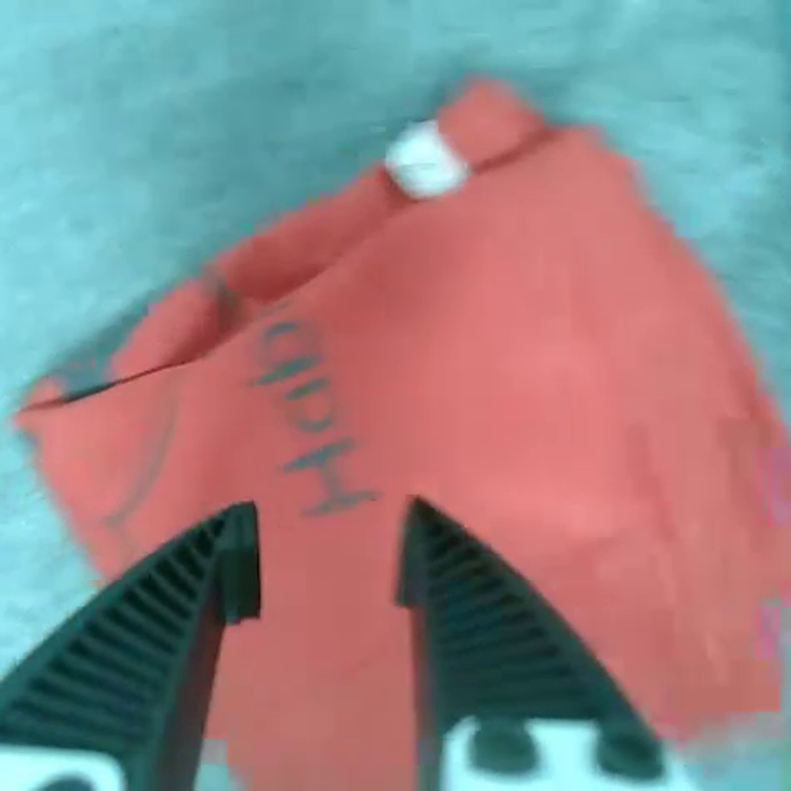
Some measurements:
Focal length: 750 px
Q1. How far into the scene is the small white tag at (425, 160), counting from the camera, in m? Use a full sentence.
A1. The small white tag at (425, 160) is at a depth of 0.163 meters.

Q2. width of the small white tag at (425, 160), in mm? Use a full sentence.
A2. The real-world width of the small white tag at (425, 160) is close to 13 millimeters.

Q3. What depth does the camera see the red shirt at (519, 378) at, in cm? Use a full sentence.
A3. The distance from the camera to the red shirt at (519, 378) is 17.5 centimeters.

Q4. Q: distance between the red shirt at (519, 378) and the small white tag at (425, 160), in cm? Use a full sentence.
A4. In the real scene, the red shirt at (519, 378) and the small white tag at (425, 160) are separated by 5.4 centimeters, point to point.

